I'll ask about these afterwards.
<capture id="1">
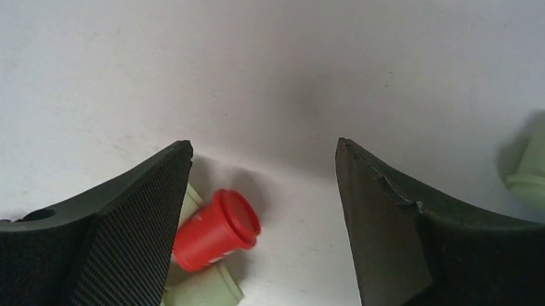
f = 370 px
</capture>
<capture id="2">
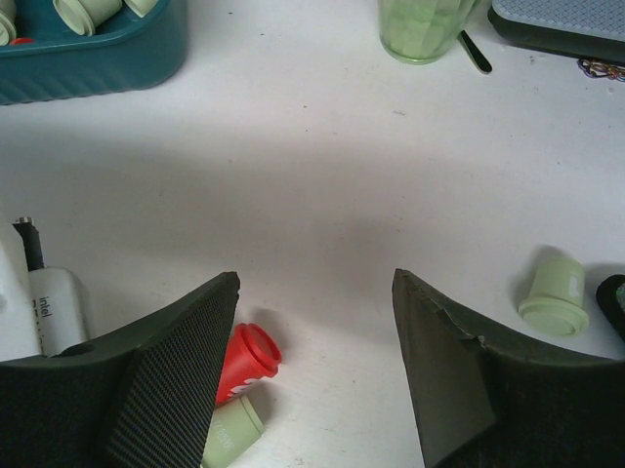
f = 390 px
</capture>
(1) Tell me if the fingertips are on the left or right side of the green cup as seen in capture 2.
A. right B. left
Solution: B.
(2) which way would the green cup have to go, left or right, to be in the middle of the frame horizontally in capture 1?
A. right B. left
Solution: B.
